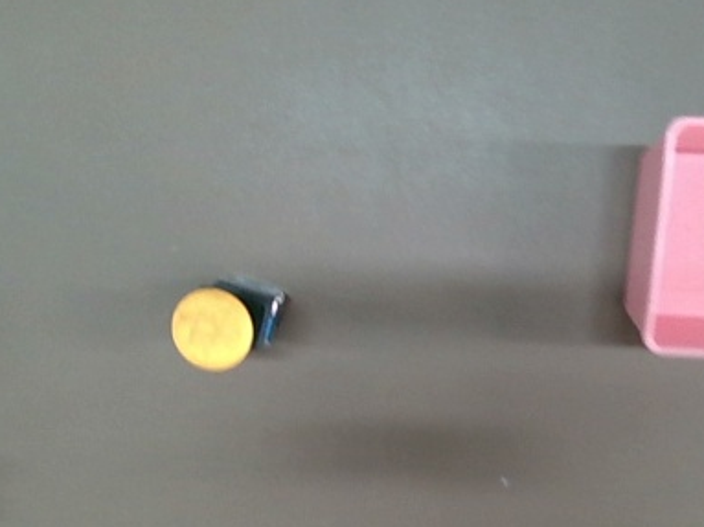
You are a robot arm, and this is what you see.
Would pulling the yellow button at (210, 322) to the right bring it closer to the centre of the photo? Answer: yes
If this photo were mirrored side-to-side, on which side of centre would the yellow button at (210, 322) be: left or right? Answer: right
